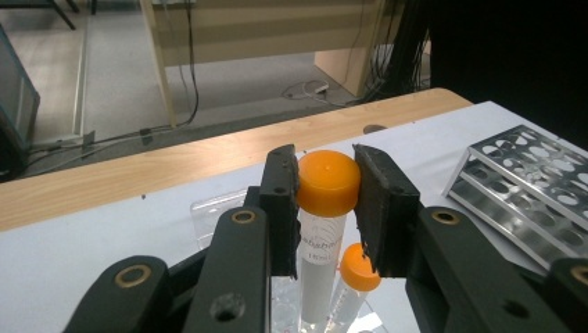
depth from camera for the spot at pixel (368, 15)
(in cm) 158.6 centimetres.
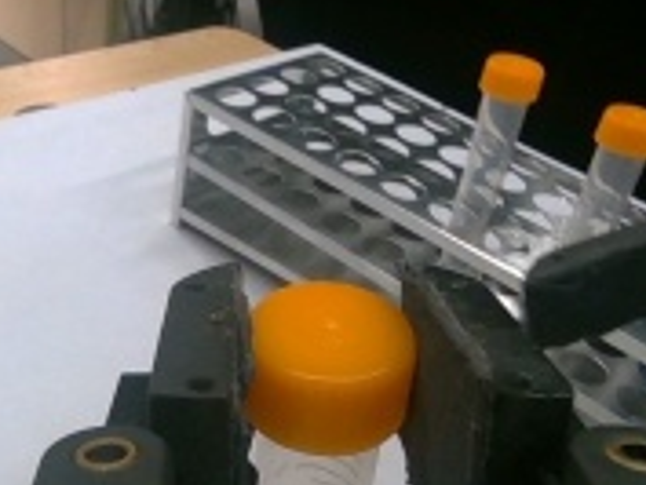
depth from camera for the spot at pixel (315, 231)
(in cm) 34.5 centimetres.
